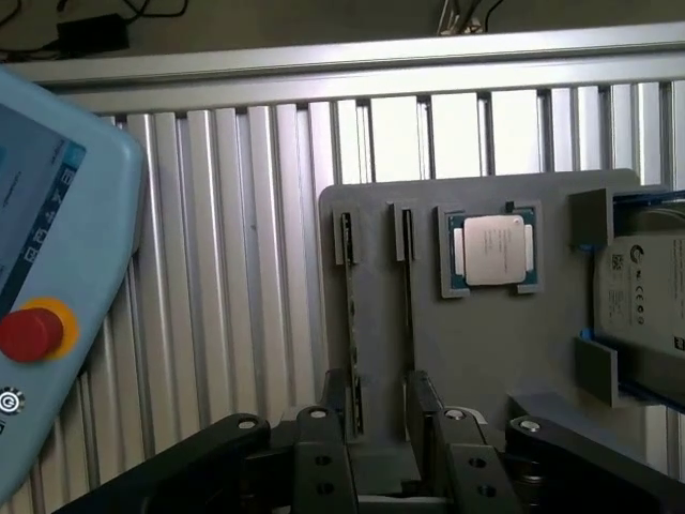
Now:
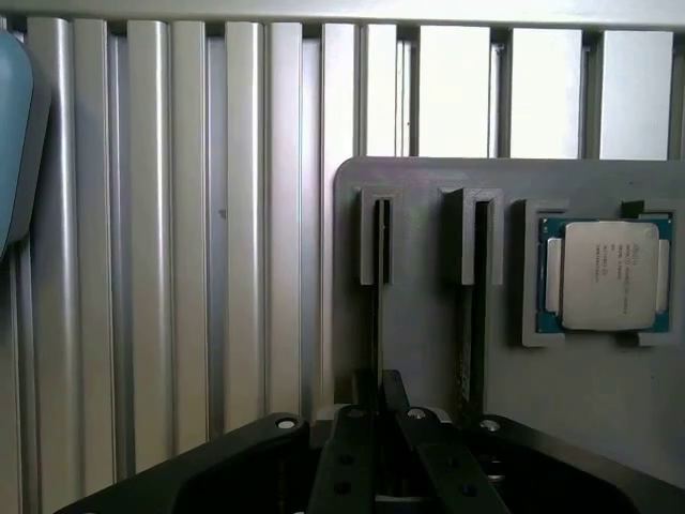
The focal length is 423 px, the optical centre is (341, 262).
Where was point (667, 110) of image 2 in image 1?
[536, 140]
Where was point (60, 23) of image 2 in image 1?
[146, 116]
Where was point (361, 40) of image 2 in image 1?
[334, 110]
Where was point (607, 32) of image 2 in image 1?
[493, 92]
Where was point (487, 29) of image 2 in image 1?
[414, 97]
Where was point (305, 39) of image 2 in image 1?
[299, 111]
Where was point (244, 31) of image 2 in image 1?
[259, 112]
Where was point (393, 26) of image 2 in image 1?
[353, 100]
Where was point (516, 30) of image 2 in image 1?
[433, 96]
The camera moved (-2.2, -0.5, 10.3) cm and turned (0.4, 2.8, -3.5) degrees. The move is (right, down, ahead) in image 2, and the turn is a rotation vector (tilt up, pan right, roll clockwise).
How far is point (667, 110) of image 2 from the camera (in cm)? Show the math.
Same point in image 1: (536, 140)
Lens distortion: small
Without the rotation = (536, 140) rotated by (-0.4, -2.8, 3.5) degrees = (518, 157)
Shift in x = 518 − 667 = -149 px
Pixels from centre = 518 − 341 = 177 px
Depth = (focal length × move right − pixels from centre × move ahead) / shift = (423 × (-2.2) − 177 × 10.3) / (-149) = (-930.6 − 1823.1) / (-149) = -2753.7 / (-149) = 18.5 cm
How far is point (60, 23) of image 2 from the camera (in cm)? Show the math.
Same point in image 1: (146, 116)
Lens distortion: small
Without the rotation = (146, 116) rotated by (-0.4, -2.8, 3.5) degrees = (130, 103)
Shift in y = 103 − 23 = 80 px
Pixels from centre = 103 − 262 = -159 px
Depth = (focal length × move down − pixels from centre × move ahead) / shift = (423 × (-0.5) − (-159) × 10.3) / 80 = (-211.5 − (-1637.7)) / 80 = 1426.2 / 80 = 17.8 cm
